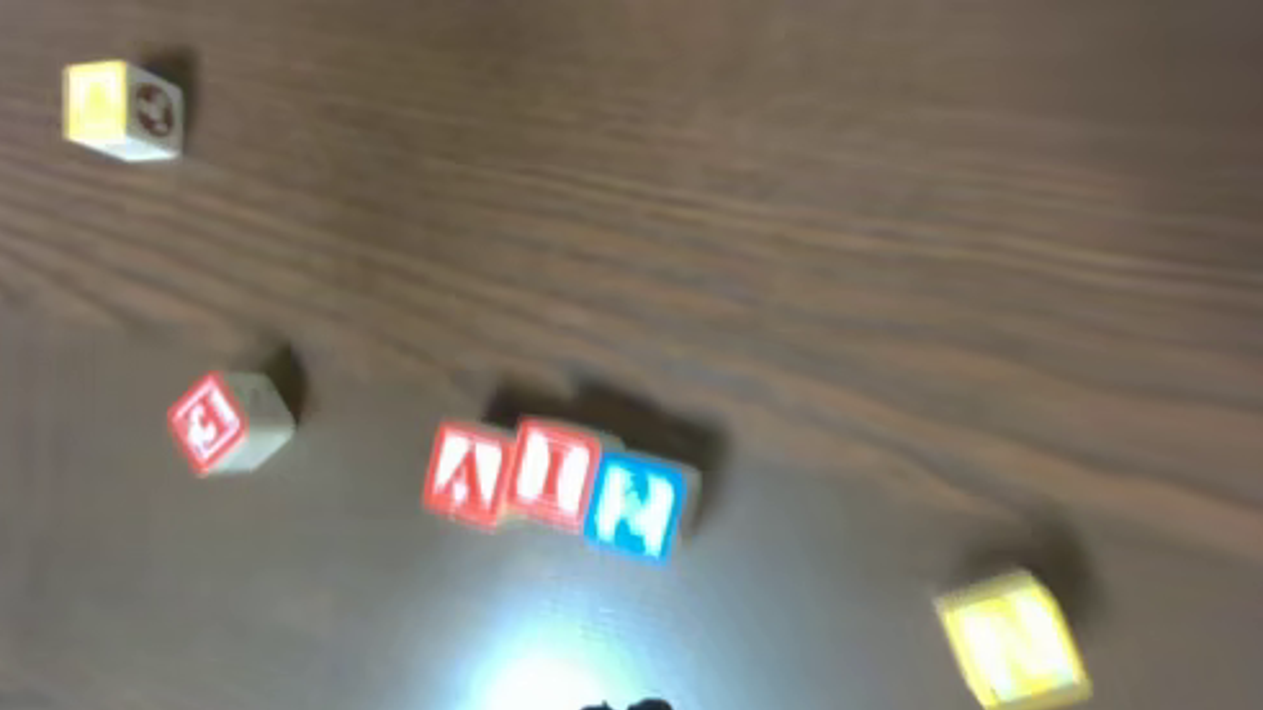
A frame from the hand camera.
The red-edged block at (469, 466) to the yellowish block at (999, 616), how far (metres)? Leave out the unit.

0.18

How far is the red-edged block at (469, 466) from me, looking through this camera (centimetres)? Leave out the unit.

29

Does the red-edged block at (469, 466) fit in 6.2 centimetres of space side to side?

Yep.

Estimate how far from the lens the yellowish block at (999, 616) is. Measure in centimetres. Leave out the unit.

25

